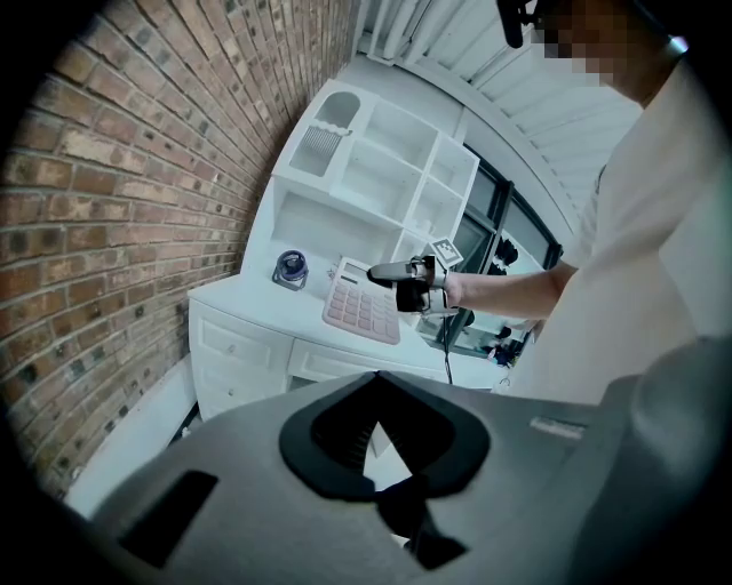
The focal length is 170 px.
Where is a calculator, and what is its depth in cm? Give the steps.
Location: (361, 305)
Edges: (329, 289), (396, 310)
Size in pixels = √((396 − 329)² + (310 − 289)²) = 70 px
Real size ≈ 11.6 cm
Depth = focal length × real size / size in pixels = 170 × 11.6 / 70 = 28.2 cm
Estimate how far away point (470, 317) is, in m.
1.91
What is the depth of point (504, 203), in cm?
160.0
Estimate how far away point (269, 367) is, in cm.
51.0
